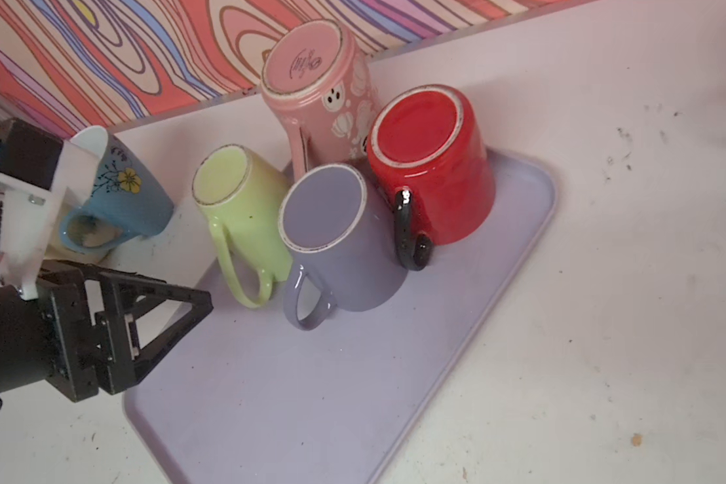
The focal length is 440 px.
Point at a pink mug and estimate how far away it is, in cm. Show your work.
Location: (318, 88)
Edges: (271, 111), (371, 77)
Apparent size = √((371 − 271)² + (111 − 77)²) = 106 px
True size ≈ 8.2 cm
Depth = focal length × true size ÷ apparent size = 440 × 8.2 ÷ 106 = 34.0 cm
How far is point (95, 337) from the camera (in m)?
0.264
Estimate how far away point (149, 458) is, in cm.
41.0
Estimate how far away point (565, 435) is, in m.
0.290
